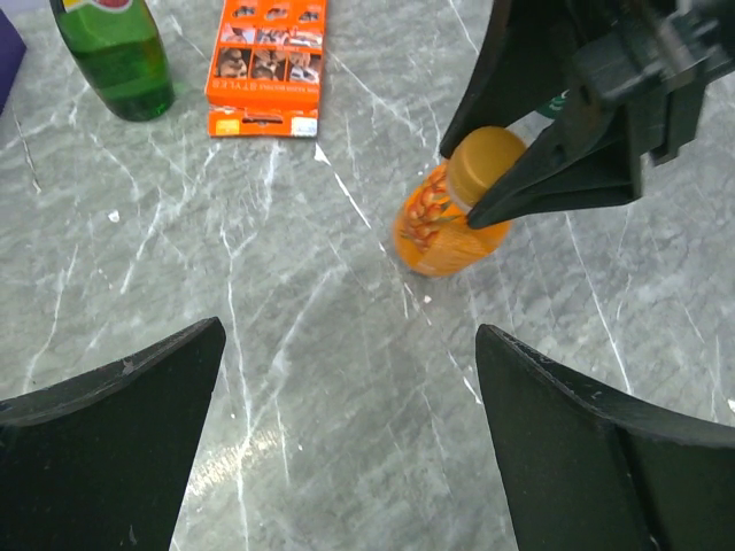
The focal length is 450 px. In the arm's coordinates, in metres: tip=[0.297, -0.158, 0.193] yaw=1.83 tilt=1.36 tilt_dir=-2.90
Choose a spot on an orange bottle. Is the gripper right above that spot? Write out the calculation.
Orange bottle: at (438, 243)
Spot straight below the gripper: (334, 422)
Error right in the image ~ 0.056 m
Error up in the image ~ 0.094 m
Image right, in the arm's axes = (cos(yaw), sin(yaw)) = (cos(1.83), sin(1.83)) = (-0.256, 0.967)
Image up, in the arm's axes = (-sin(yaw), cos(yaw)) = (-0.967, -0.256)
Move = error right * image right + error up * image up = 0.056 * (-0.256, 0.967) + 0.094 * (-0.967, -0.256) = (-0.105, 0.030) m
New position = tip + move = (0.297, -0.158) + (-0.105, 0.030) = (0.192, -0.128) m
Length of the move = sqrt((-0.105)**2 + 0.030**2) = 0.109 m
Lined up (within 0.02 m)? 0.109 >= 0.02, so no
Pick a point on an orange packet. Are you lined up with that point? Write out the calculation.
Orange packet: at (264, 83)
Spot straight below the gripper: (334, 422)
Error right in the image ~ -0.077 m
Error up in the image ~ 0.283 m
Image right, in the arm's axes = (cos(yaw), sin(yaw)) = (cos(1.83), sin(1.83)) = (-0.256, 0.967)
Image up, in the arm's axes = (-sin(yaw), cos(yaw)) = (-0.967, -0.256)
Move = error right * image right + error up * image up = -0.077 * (-0.256, 0.967) + 0.283 * (-0.967, -0.256) = (-0.254, -0.147) m
New position = tip + move = (0.297, -0.158) + (-0.254, -0.147) = (0.043, -0.305) m
Length of the move = sqrt((-0.254)**2 + (-0.147)**2) = 0.293 m
Lined up (within 0.02 m)? 0.293 >= 0.02, so no
